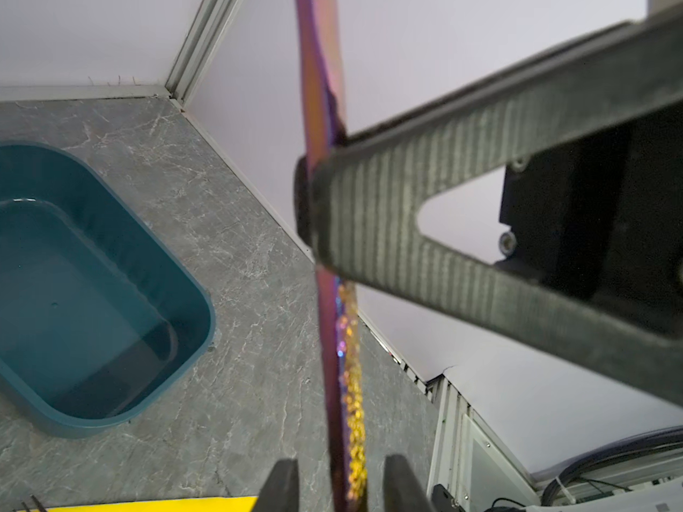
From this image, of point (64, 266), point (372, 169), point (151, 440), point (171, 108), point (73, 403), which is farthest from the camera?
point (171, 108)

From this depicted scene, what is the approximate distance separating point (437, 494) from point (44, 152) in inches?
24.32

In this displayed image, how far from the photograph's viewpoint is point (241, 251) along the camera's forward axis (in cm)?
53.2

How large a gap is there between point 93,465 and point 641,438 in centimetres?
81.1

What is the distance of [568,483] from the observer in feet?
2.23

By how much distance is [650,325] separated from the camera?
0.06 m

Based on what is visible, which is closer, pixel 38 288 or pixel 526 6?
pixel 38 288

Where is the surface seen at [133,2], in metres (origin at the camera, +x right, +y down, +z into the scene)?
(-0.285, -0.322, 0.503)

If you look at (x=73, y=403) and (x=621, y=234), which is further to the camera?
(x=73, y=403)

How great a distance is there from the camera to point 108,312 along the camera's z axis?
0.35 meters

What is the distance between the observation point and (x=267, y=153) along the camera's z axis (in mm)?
667

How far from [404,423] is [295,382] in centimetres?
21.0

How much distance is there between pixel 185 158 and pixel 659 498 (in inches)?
26.31

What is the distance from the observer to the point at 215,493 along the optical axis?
32.9 cm

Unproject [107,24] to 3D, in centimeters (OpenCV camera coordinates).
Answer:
(-31.8, -29.1, 49.6)

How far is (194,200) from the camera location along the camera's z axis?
527 millimetres

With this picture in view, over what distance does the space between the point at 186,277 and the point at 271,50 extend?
16.49 inches

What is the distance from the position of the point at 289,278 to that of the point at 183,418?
265 millimetres

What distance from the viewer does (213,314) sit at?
357 millimetres

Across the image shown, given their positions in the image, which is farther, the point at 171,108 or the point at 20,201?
the point at 171,108

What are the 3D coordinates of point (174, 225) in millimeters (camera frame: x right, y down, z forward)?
(-221, -37, 476)

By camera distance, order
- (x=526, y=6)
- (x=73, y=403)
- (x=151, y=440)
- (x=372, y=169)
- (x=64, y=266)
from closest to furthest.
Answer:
(x=372, y=169), (x=73, y=403), (x=151, y=440), (x=64, y=266), (x=526, y=6)

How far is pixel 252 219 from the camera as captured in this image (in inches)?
23.27
